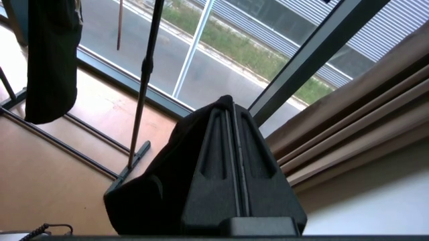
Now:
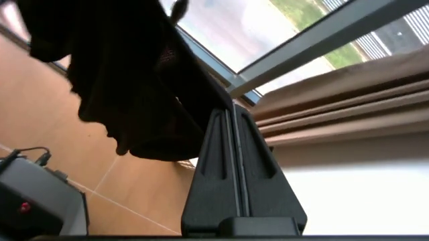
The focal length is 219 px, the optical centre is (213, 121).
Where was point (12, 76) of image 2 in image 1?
[30, 154]
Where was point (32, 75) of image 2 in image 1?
[47, 152]
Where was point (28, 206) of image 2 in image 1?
out of view
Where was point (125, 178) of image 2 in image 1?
out of view
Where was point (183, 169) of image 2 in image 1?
hidden
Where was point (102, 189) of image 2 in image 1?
out of view
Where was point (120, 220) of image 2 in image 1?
out of view
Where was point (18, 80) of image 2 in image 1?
[34, 157]
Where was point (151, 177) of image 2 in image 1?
out of view
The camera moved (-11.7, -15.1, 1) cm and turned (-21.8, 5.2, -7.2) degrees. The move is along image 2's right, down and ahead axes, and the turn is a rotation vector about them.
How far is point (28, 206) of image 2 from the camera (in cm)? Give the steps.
In image 1: out of view, so can't triangulate
Estimated depth ≈ 71.5 cm
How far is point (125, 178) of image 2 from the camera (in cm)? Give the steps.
In image 1: out of view, so can't triangulate
Estimated depth ≈ 111.3 cm
